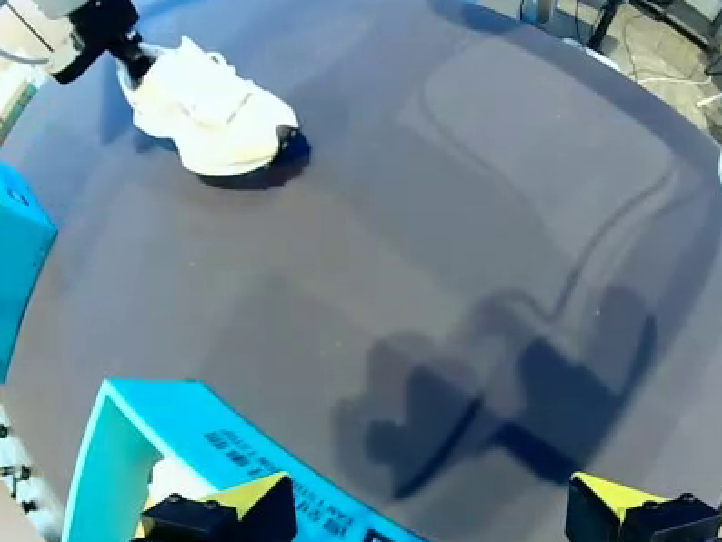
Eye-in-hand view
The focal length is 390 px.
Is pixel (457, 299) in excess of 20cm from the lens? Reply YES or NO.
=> YES
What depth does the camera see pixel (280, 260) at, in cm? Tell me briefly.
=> I'd say 40.1cm.
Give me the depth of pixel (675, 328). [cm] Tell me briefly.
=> It's roughly 30.9cm from the lens.
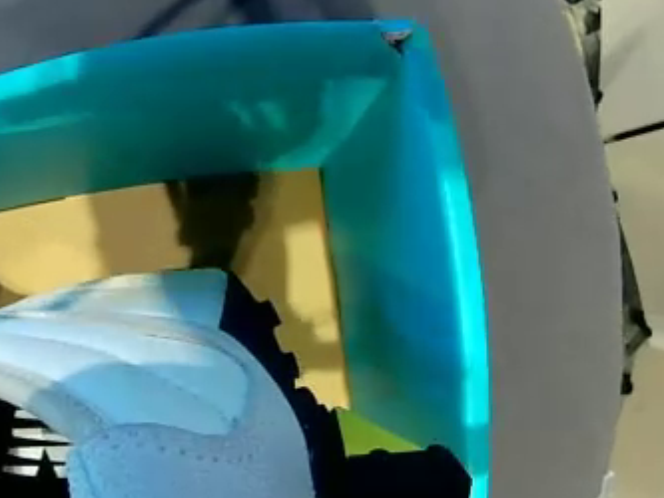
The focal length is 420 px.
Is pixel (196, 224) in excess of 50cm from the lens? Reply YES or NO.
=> NO
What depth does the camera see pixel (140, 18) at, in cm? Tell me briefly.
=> I'd say 21.5cm.
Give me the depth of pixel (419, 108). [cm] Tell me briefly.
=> It's roughly 10.1cm from the lens.
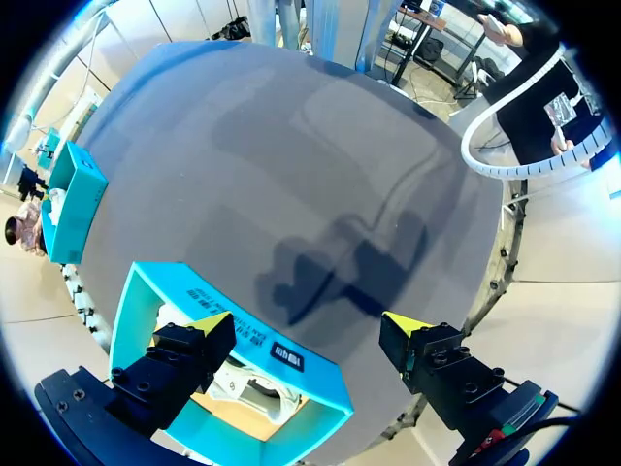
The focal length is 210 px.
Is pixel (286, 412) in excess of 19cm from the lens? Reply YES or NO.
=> YES
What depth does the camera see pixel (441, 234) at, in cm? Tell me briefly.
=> I'd say 37.1cm.
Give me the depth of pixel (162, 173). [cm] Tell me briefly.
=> It's roughly 37.7cm from the lens.
